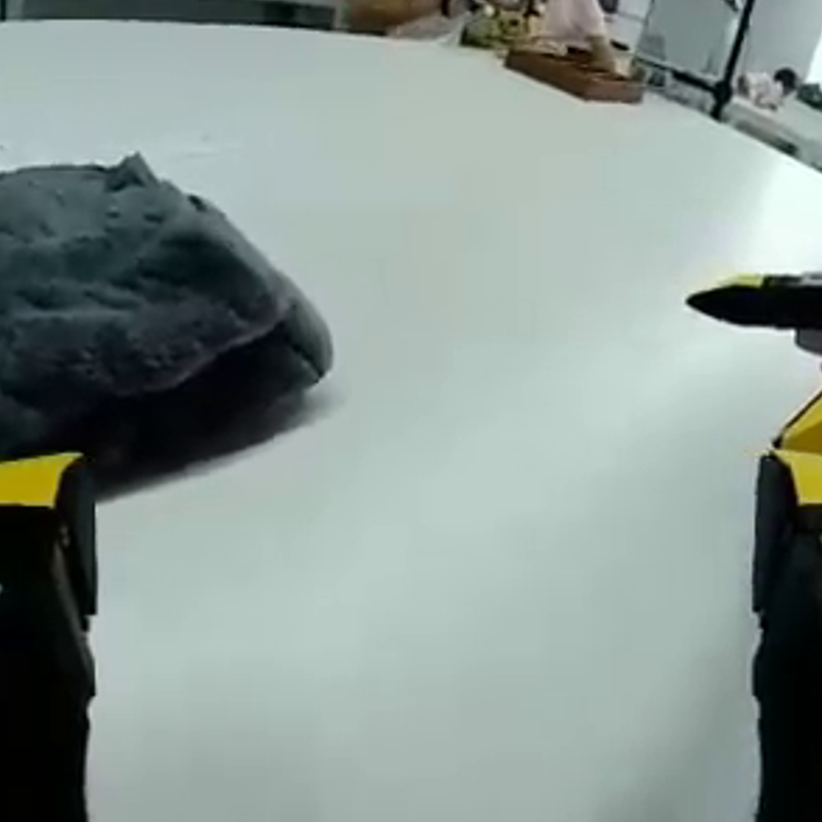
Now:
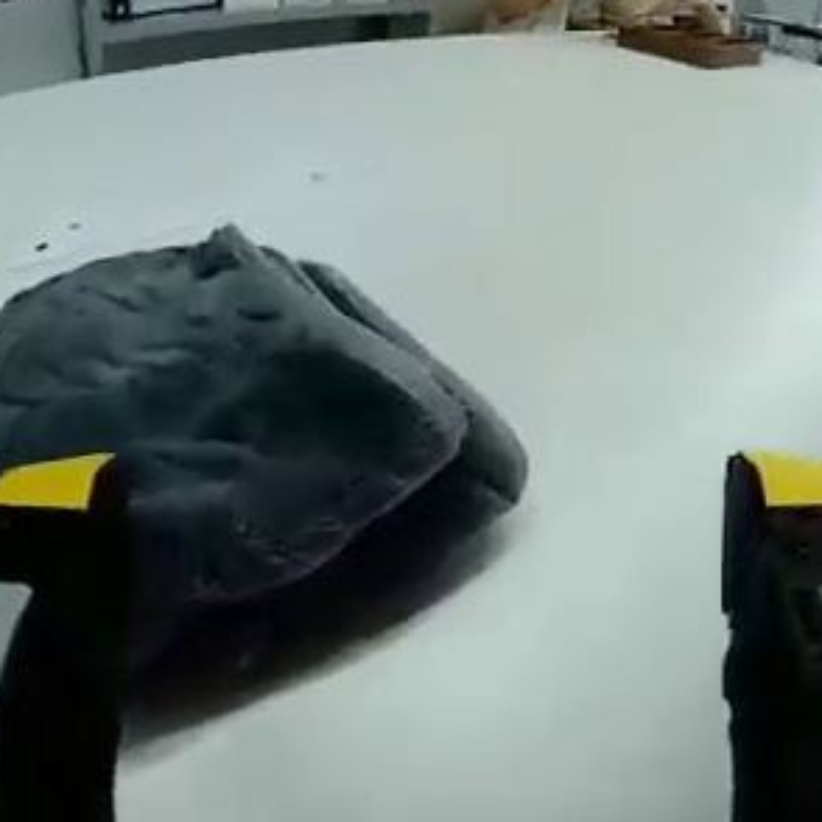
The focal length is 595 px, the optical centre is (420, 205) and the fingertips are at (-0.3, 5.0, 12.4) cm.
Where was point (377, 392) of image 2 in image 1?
[234, 266]
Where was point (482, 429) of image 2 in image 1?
[301, 313]
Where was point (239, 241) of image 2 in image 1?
[143, 168]
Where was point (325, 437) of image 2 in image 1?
[196, 294]
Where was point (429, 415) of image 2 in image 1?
[266, 289]
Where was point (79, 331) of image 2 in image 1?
[26, 207]
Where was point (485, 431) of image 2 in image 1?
[303, 316]
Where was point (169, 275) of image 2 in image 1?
[88, 184]
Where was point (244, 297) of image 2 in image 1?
[147, 205]
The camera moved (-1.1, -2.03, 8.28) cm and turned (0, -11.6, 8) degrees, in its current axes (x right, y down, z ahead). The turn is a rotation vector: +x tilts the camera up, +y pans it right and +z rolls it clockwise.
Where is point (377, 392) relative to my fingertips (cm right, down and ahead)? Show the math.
Match in image 1: (234, 266)
Lens distortion: small
Without the rotation = (234, 266) rotated by (0, 11.6, -8) degrees = (369, 280)
Disparity in y = 280 - 392 = -112 px
Pixels from centre = 280 - 205 = 75 px
Depth = (focal length * move down - pixels from centre * move ahead) / disparity = (595 * (-2.03) - 75 * 8.28) / (-112) = (-1207.85 - 621) / (-112) = -1828.85 / (-112) = 16.3 cm
Right of the camera: about -1.2 cm
Down from the camera: about 5.3 cm
From the fingertips = (right, down, depth) - fingertips = (-1.2, 5.3, 16.3) - (-0.3, 5.0, 12.4) = (-0.9, 0.3, 3.9) cm
Between the fingers? no
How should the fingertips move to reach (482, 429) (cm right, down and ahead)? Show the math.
Match in image 1: (301, 313)
Lens distortion: too large to triangulate
Estimated depth: about 18.6 cm
Right of the camera: about 2.0 cm
Down from the camera: about 7.4 cm
From the fingertips = (right, down, depth) - fingertips = (2.0, 7.4, 18.6) - (-0.3, 5.0, 12.4) = (2.3, 2.4, 6.2) cm
Between the fingers? no
